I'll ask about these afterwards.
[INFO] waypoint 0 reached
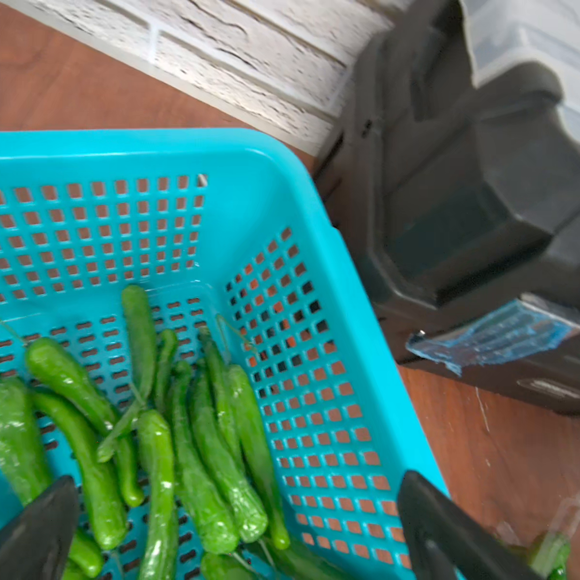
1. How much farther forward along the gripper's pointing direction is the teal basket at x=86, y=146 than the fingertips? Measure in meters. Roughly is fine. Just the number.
0.09
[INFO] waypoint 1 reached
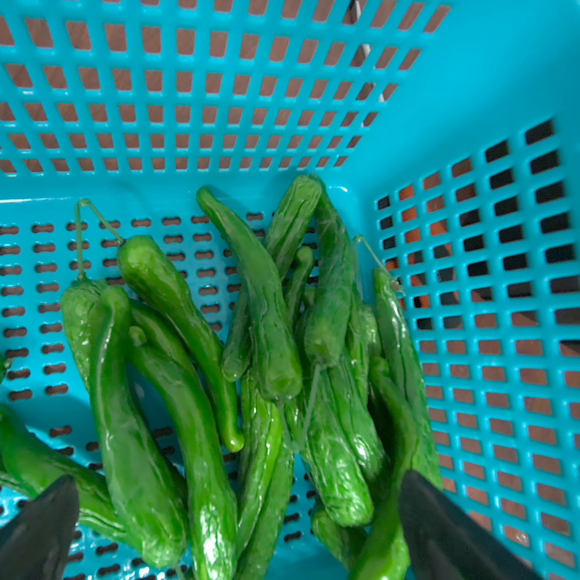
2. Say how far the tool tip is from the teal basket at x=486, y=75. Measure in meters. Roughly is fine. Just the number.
0.16
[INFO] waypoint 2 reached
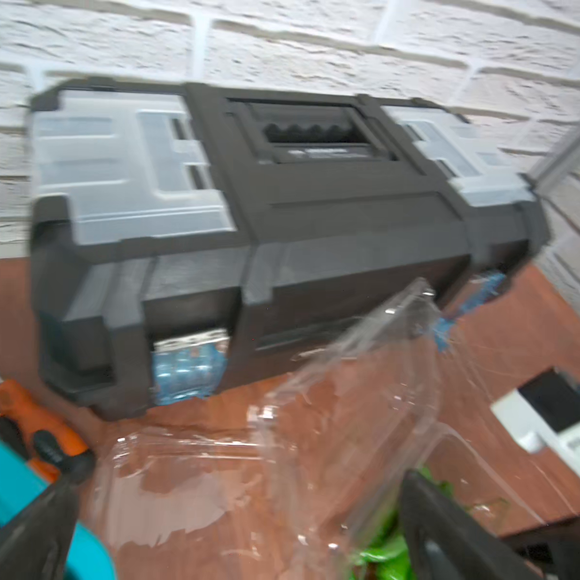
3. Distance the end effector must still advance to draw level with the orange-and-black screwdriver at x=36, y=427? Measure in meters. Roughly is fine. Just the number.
0.12
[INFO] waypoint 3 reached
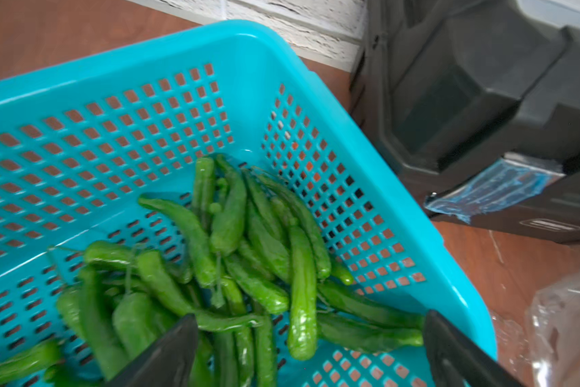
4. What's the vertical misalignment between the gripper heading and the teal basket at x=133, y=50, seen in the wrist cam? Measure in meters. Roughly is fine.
up: 0.10
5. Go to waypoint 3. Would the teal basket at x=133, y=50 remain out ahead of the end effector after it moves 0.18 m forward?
no
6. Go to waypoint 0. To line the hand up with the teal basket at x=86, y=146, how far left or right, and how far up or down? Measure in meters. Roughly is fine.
left: 0.07; up: 0.08
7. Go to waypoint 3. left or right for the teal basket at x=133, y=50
left
